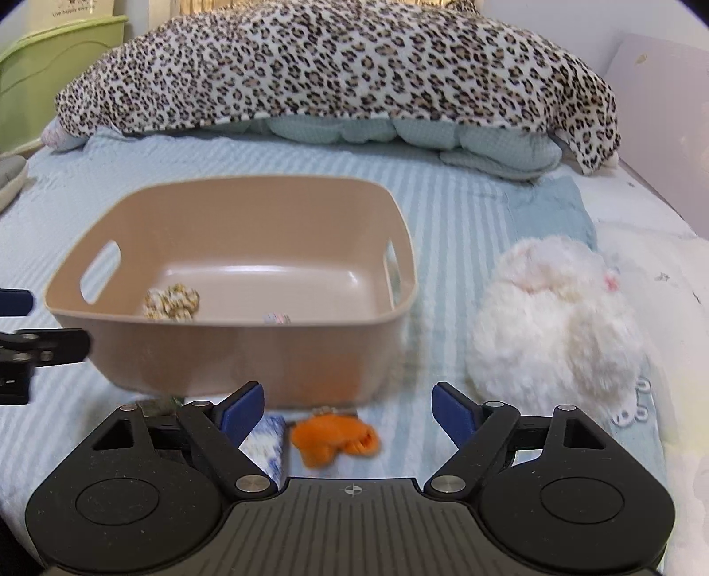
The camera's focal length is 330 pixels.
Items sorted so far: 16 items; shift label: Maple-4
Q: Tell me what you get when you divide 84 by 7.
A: Dividing 84 by 7 gives 12.
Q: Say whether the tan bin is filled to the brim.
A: No, it's mostly empty.
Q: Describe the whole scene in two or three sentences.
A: A tan plastic bin with handle holes sits on a bed with light blue striped bedding, with a fluffy white item to its right and a small orange item in front of it. A leopard-print blanket lies across the back of the bed, and a green container is in the far left corner. Black gripper parts with blue pads reach in from the bottom and left edges.
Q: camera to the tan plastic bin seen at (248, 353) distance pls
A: 19.6 cm
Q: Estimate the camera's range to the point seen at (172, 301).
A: 31.6 cm
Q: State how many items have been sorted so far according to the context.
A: So far, 16 items have been sorted.
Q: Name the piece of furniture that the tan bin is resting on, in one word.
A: Bed
